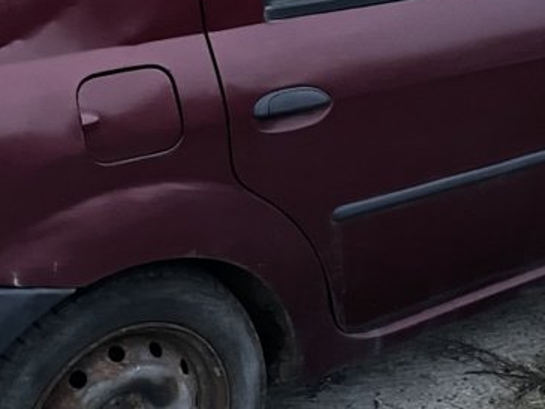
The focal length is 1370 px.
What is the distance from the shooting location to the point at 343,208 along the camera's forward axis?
2912mm

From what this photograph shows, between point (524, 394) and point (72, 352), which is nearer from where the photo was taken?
point (72, 352)

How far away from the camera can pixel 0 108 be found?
2386 millimetres

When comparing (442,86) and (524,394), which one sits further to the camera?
(524,394)

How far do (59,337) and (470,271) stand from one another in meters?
1.12

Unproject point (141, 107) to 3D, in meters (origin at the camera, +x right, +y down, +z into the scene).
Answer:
(-0.24, -0.18, 2.53)

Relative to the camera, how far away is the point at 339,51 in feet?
9.25

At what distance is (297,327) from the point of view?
2.96 m

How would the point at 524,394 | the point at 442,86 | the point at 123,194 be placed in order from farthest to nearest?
the point at 524,394 > the point at 442,86 > the point at 123,194

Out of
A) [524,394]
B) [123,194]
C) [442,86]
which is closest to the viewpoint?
[123,194]

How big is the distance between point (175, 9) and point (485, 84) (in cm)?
82

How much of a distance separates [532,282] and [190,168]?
117 centimetres

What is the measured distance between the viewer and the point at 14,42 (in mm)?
2418

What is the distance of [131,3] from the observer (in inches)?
100

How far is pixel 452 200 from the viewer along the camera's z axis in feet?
10.2

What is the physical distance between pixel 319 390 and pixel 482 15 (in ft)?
3.66

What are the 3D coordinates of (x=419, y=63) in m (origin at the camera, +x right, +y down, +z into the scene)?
(0.32, -0.30, 2.95)

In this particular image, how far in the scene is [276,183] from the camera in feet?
9.10

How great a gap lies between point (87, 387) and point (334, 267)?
601mm

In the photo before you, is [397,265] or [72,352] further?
[397,265]

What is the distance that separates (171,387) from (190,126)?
0.57 meters

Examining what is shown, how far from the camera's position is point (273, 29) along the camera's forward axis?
8.98 ft

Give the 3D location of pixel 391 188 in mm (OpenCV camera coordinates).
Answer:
(259, -36, 2984)
